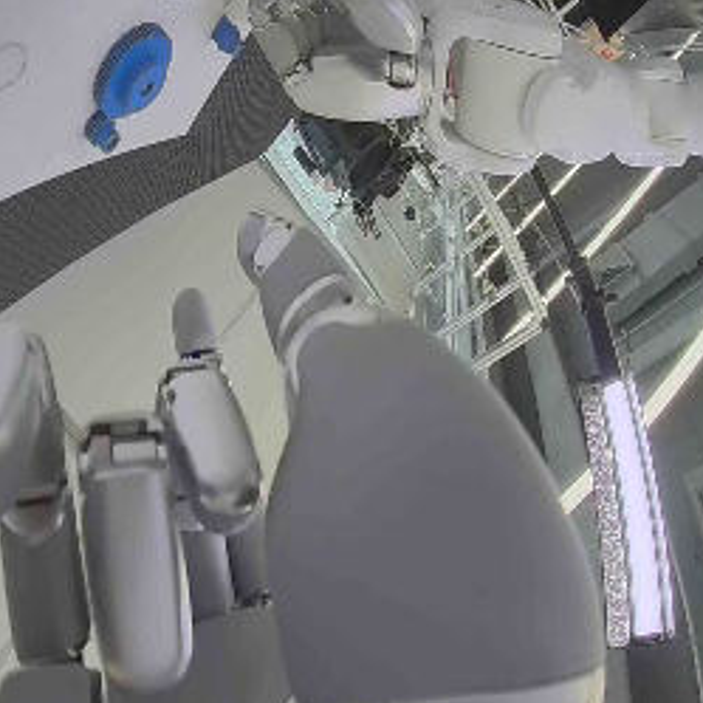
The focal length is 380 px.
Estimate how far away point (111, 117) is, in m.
0.228
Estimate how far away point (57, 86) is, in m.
0.178
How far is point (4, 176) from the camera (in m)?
0.192
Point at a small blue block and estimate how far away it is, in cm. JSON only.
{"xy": [227, 38], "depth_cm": 27.2}
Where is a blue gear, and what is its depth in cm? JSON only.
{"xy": [131, 74], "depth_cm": 21.1}
